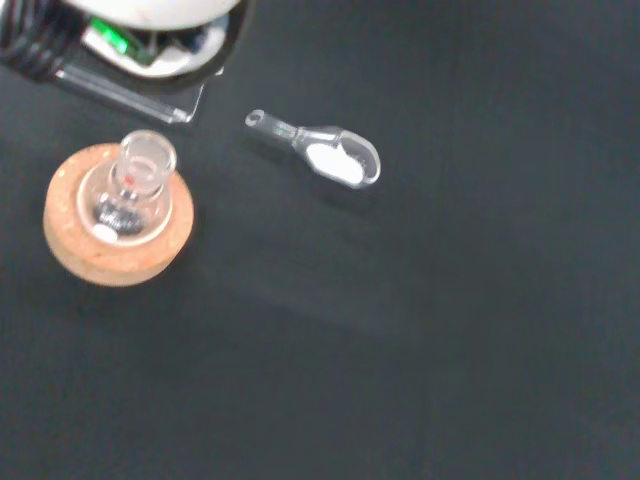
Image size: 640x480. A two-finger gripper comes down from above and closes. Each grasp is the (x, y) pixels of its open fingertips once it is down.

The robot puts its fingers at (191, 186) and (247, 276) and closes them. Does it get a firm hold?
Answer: No

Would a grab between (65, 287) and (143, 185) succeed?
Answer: No

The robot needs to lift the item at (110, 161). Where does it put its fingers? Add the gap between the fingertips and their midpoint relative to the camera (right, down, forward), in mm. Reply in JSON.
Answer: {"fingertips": [[68, 142], [194, 223]], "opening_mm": 73, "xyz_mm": [-98, -29, 318]}

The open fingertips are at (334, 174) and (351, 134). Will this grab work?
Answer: Yes

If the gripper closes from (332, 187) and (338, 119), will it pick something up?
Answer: Yes

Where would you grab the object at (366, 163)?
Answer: [[330, 177], [344, 127]]

